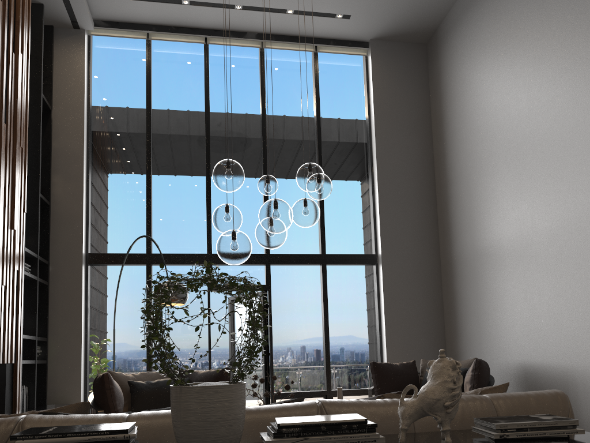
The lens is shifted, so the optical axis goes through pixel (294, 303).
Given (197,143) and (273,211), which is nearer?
(273,211)

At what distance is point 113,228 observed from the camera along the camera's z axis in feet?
23.9

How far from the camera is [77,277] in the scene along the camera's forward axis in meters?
6.86

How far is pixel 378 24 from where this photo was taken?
767cm

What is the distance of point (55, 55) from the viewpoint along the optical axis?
7.14m

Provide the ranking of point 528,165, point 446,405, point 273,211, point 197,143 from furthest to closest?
point 197,143
point 528,165
point 273,211
point 446,405

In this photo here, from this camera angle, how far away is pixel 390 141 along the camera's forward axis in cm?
789

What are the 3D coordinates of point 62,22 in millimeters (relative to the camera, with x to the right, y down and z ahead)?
(-3267, -3943, 7086)

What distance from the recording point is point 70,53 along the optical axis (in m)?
7.17

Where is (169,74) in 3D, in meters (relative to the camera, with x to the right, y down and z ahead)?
(-1.91, -3.48, 7.67)

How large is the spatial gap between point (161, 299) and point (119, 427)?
371 millimetres

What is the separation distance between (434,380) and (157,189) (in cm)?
667

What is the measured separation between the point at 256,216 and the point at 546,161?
3988 millimetres

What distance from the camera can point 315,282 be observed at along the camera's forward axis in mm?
7706

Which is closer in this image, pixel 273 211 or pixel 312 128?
pixel 273 211

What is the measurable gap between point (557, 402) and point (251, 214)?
245 inches

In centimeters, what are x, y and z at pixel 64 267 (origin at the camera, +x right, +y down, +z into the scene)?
(-313, -49, 684)

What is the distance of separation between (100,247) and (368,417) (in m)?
6.36

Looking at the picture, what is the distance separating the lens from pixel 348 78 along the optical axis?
817cm

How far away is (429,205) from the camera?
25.9ft

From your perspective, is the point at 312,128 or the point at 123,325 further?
the point at 312,128

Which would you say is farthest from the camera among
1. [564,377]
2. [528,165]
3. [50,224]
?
[50,224]

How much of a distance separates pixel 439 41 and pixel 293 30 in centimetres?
224
